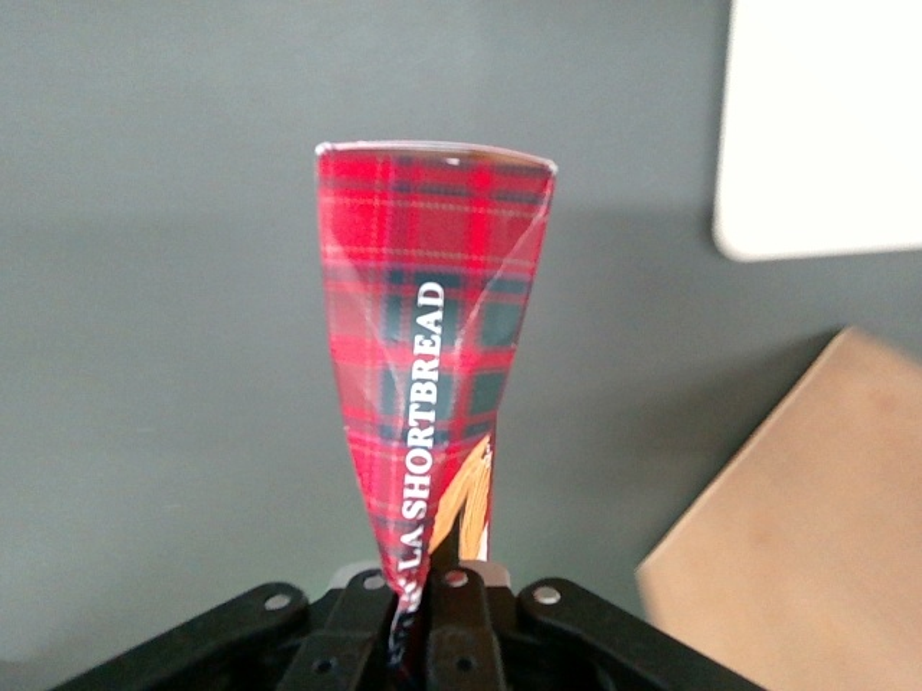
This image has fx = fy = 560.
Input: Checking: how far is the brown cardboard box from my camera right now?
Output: The range from the camera to the brown cardboard box is 0.46 m.
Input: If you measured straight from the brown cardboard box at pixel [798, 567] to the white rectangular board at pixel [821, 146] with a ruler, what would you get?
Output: The distance separating the brown cardboard box at pixel [798, 567] and the white rectangular board at pixel [821, 146] is roughly 0.35 m.
